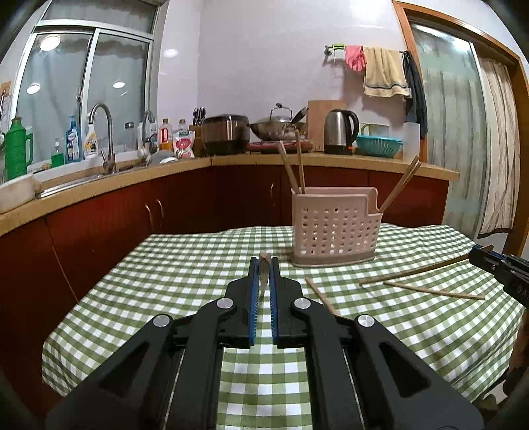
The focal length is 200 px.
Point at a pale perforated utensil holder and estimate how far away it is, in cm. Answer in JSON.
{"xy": [337, 221], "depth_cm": 35.4}
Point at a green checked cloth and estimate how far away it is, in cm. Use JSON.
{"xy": [169, 263], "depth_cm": 40.5}
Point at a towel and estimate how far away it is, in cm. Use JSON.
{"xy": [384, 79], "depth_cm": 86.9}
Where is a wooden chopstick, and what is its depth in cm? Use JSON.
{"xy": [393, 284], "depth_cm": 29.9}
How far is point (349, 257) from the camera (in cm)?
38.1
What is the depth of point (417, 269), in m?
0.327
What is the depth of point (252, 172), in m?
0.888
